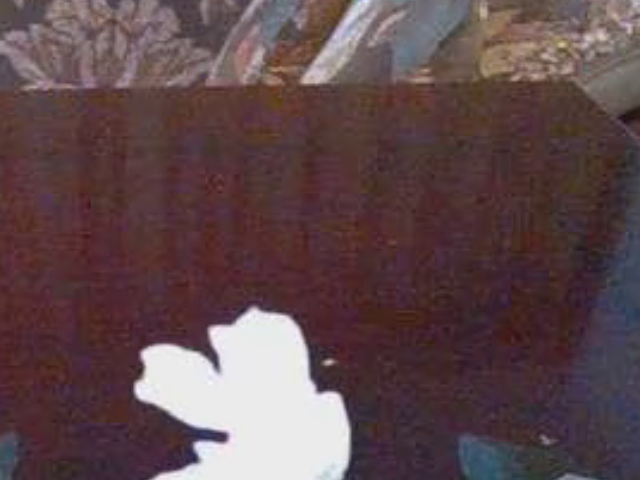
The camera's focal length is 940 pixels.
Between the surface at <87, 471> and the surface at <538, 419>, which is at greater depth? The surface at <538, 419>
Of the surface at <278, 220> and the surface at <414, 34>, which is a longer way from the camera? The surface at <414, 34>
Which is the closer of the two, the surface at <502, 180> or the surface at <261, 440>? The surface at <261, 440>
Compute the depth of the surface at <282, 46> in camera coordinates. Approx. 1033 millimeters
